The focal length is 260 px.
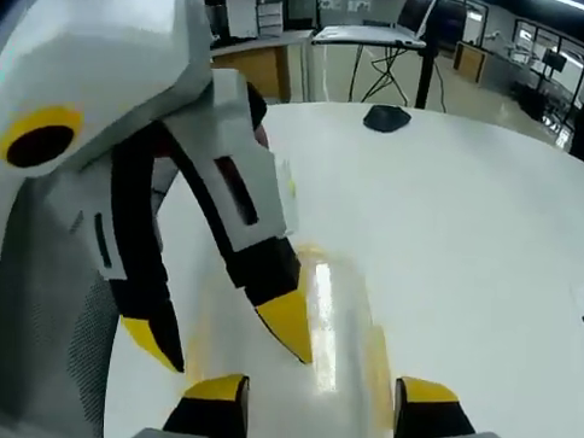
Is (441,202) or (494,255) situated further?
(441,202)

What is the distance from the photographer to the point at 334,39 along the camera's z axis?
0.496 metres

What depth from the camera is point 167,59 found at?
0.053m

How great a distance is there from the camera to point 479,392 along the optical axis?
0.455 feet

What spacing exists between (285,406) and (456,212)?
11.65 inches

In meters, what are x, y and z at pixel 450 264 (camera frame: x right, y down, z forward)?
(0.169, 0.045, 0.231)

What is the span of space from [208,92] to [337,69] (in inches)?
130.60

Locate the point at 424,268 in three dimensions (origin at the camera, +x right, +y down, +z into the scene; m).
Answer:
(0.135, 0.048, 0.232)

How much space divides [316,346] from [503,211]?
1.059 feet

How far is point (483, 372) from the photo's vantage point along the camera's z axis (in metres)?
0.151

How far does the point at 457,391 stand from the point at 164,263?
1.084 ft

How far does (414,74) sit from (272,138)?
9.966 feet

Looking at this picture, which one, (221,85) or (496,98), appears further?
(496,98)

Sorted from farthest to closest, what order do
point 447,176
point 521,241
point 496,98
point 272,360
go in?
point 496,98, point 447,176, point 521,241, point 272,360

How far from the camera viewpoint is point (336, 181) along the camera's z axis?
328 millimetres

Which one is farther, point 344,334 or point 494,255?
point 494,255

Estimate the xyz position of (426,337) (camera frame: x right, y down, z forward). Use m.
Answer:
(0.119, 0.103, 0.185)

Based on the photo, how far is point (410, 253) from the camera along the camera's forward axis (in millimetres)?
245

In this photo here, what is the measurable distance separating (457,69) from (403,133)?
4300mm

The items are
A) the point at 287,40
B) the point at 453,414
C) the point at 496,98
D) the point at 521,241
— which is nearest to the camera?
the point at 453,414

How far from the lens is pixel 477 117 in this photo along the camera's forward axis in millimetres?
2007

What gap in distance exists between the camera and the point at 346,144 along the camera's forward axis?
1.276 feet

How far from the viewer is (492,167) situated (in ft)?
1.134
